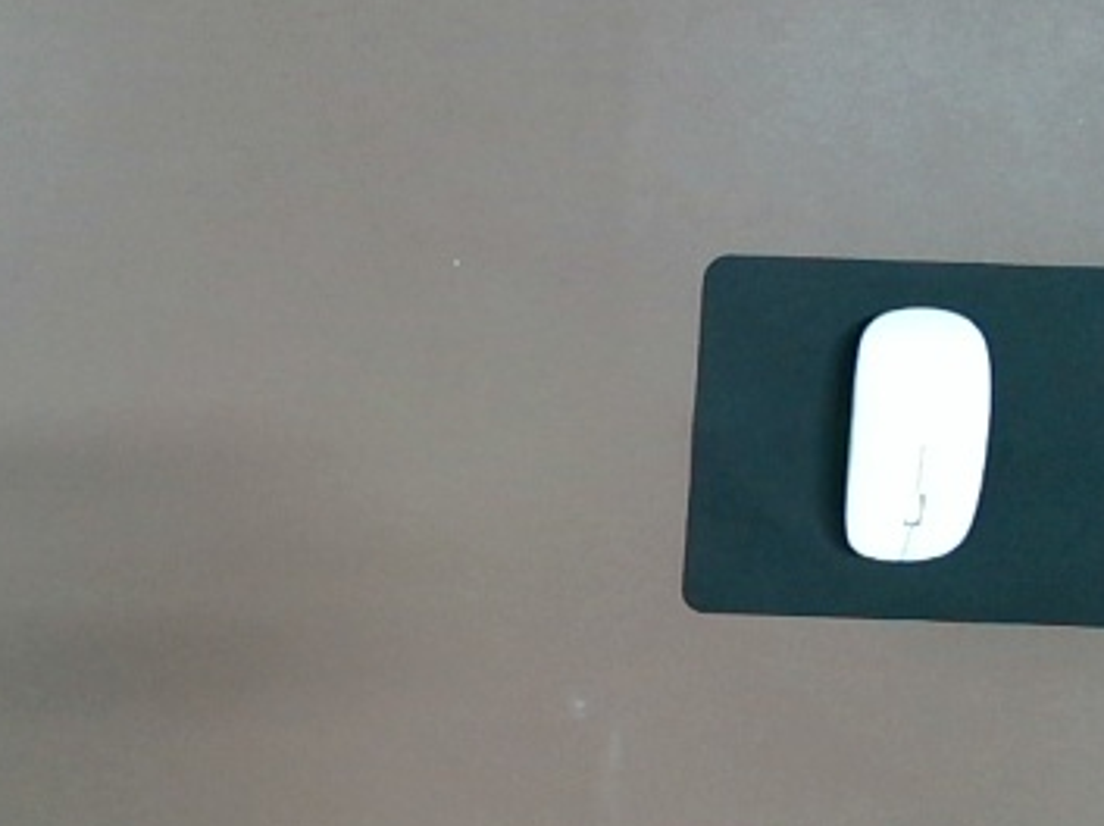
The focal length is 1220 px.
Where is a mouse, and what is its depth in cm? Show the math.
Pixel: (924, 358)
Endpoints: (910, 560), (928, 307)
Apparent size = √((928 − 910)² + (560 − 307)²) = 254 px
Physical size ≈ 11.1 cm
Distance from the camera = focal length × physical size / apparent size = 1220 × 11.1 / 254 = 53.3 cm
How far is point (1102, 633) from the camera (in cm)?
55.7
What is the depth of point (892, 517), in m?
0.532
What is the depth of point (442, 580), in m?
0.562
